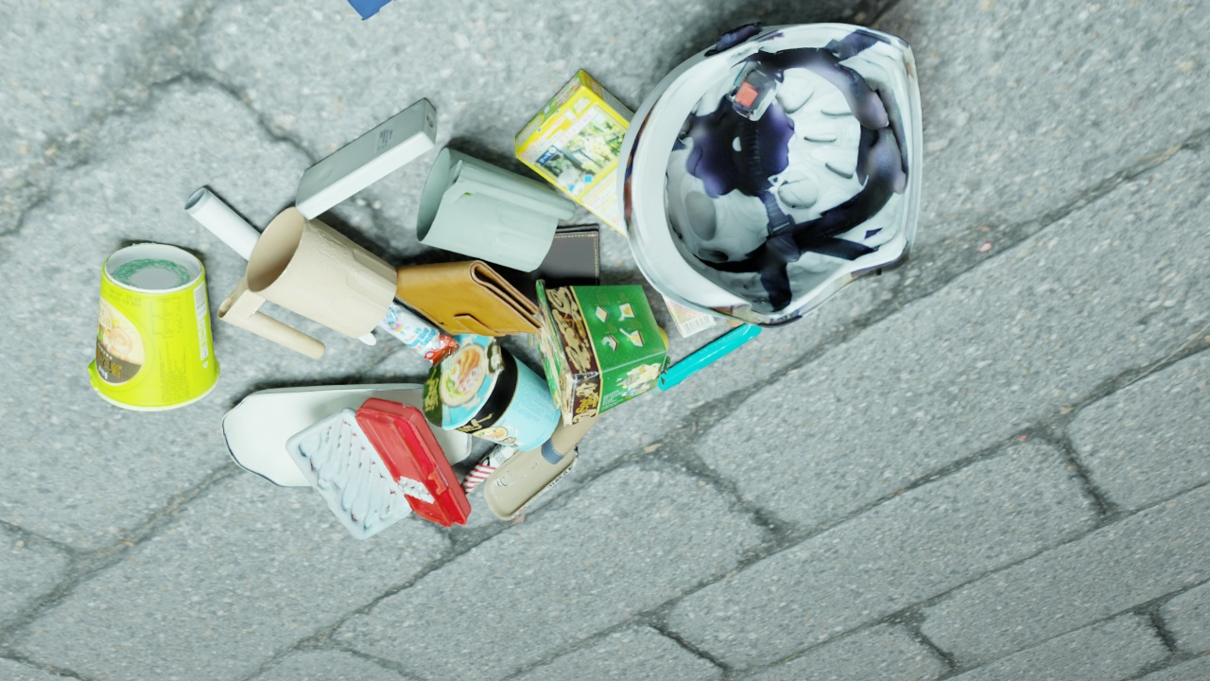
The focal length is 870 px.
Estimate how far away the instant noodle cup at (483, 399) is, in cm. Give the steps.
Edges: (427, 378), (560, 417)
Real size across the view ~ 14.5 cm
Size in pixels = sqrt((560 - 427)**2 + (417 - 378)**2) = 139 px
Depth = focal length * real size / size in pixels = 870 * 14.5 / 139 = 90.8 cm
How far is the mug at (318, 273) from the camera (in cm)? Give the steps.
Edges: (253, 247), (382, 320)
Real size across the view ~ 13.3 cm
Size in pixels = sqrt((382 - 253)**2 + (320 - 247)**2) = 148 px
Depth = focal length * real size / size in pixels = 870 * 13.3 / 148 = 78.2 cm
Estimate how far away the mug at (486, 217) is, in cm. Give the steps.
Edges: (423, 189), (553, 239)
Real size across the view ~ 11.7 cm
Size in pixels = sqrt((553 - 423)**2 + (239 - 189)**2) = 139 px
Depth = focal length * real size / size in pixels = 870 * 11.7 / 139 = 73.2 cm
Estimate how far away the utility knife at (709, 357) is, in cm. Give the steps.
Edges: (657, 385), (756, 326)
Real size across the view ~ 12.7 cm
Size in pixels = sqrt((756 - 657)**2 + (385 - 326)**2) = 115 px
Depth = focal length * real size / size in pixels = 870 * 12.7 / 115 = 96.1 cm
